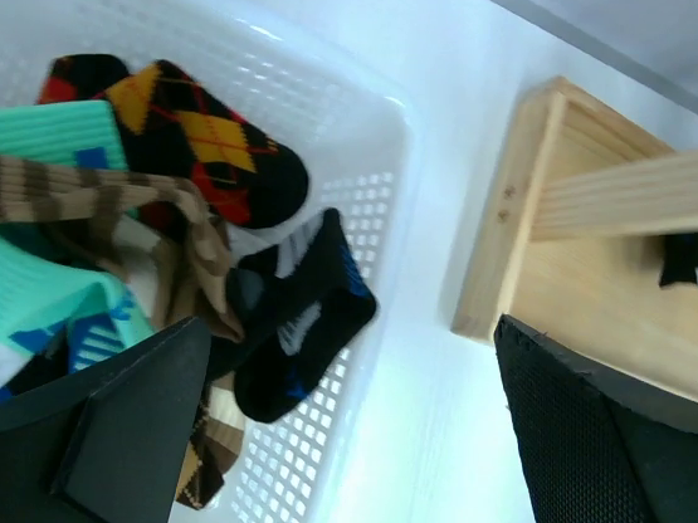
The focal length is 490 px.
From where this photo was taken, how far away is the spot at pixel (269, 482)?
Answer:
323 mm
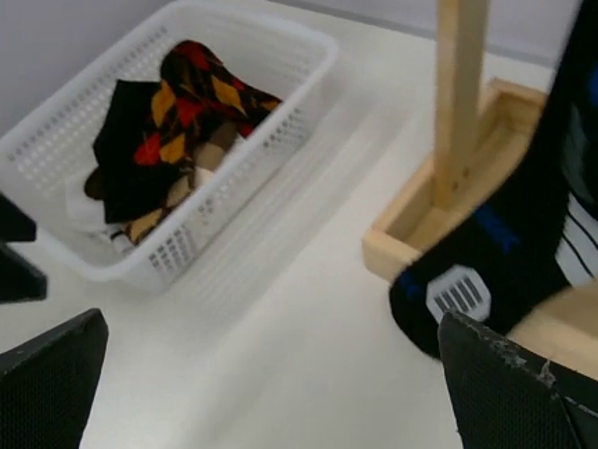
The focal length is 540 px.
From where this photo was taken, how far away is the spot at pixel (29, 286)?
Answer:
245 mm
